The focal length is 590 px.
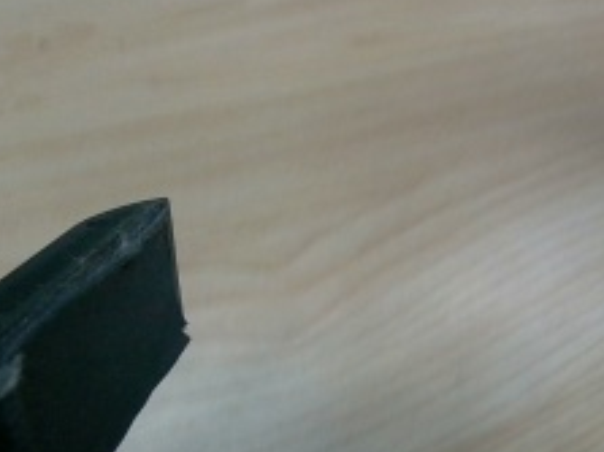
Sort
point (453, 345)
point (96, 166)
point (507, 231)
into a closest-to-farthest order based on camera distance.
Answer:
point (453, 345) → point (507, 231) → point (96, 166)

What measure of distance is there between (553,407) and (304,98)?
155 millimetres

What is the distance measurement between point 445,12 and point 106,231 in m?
0.248

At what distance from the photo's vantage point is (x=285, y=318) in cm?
18.3

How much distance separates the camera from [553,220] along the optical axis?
198 millimetres

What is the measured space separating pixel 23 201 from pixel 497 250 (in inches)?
6.48

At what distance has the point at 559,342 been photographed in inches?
6.67

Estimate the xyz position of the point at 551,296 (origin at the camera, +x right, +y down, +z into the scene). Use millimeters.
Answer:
(80, 23, 180)

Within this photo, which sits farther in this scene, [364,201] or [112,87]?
[112,87]

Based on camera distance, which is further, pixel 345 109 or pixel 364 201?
pixel 345 109

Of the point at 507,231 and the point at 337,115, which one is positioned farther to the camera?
the point at 337,115

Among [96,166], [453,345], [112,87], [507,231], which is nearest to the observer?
[453,345]

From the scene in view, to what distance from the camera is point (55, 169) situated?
0.759 feet

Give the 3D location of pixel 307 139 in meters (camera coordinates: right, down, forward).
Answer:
(0.003, -0.034, 0.232)

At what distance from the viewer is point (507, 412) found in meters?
0.158

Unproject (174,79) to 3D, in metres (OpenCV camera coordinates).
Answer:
(-0.053, -0.063, 0.261)

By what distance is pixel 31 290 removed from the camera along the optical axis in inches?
2.83

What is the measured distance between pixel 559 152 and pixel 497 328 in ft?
0.280

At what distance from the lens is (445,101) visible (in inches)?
9.51

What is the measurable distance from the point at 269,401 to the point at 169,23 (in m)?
0.197

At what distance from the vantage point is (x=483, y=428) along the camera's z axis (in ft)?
0.513

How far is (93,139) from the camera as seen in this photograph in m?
0.240
